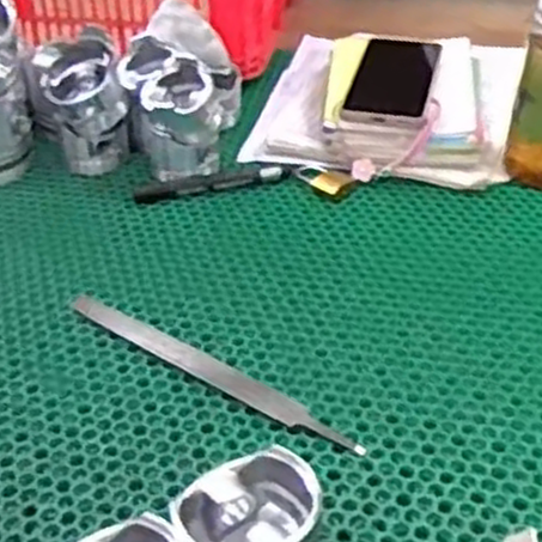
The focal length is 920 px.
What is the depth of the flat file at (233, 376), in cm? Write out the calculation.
Edge pixels: (74, 298), (366, 452)
Actual span across the line of sight ≈ 22.6 cm
Span in pixels = √((366 - 74)² + (452 - 298)²) = 330 px
Depth = focal length × actual span / span in pixels = 920 × 22.6 / 330 = 63.0 cm
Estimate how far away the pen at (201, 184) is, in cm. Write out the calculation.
Edge pixels: (132, 195), (286, 170)
Actual span across the line of sight ≈ 14.1 cm
Span in pixels = √((286 - 132)² + (195 - 170)²) = 156 px
Depth = focal length × actual span / span in pixels = 920 × 14.1 / 156 = 83.2 cm
